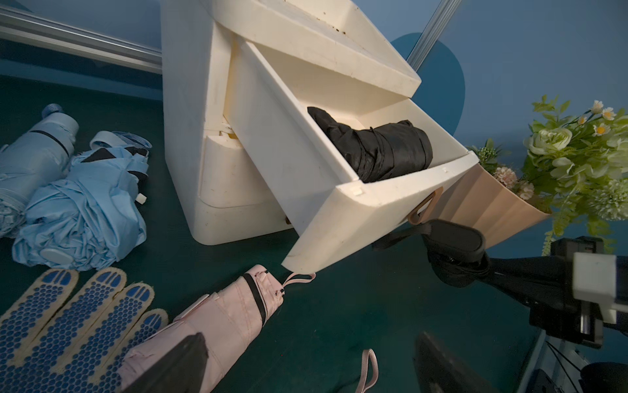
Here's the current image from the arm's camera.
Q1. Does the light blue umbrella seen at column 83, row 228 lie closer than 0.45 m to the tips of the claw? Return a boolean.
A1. True

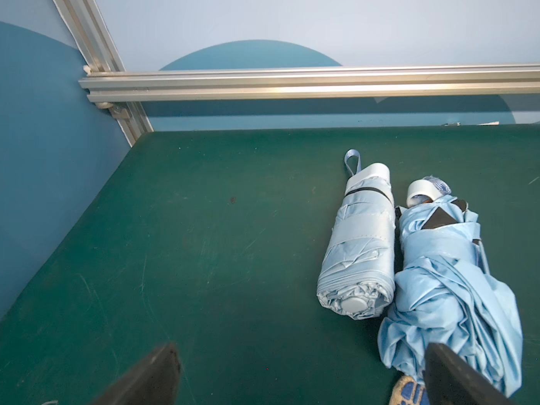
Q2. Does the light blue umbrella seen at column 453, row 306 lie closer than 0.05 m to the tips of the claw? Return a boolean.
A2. False

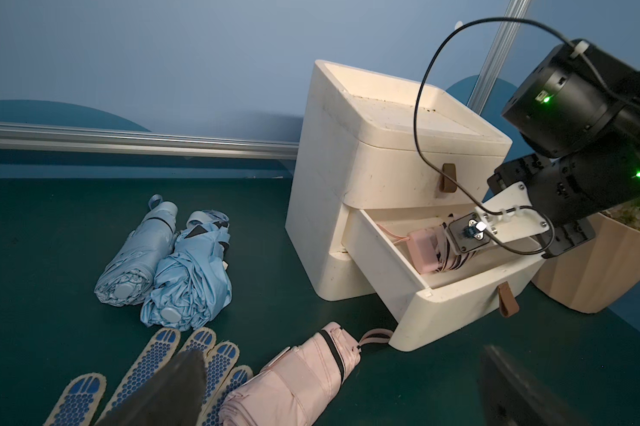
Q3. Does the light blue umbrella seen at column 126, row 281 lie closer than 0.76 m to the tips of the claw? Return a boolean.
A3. True

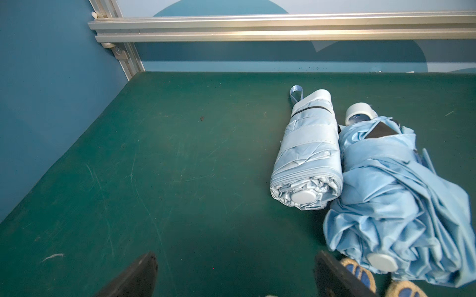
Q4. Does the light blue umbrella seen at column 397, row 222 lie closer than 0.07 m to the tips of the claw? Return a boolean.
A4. False

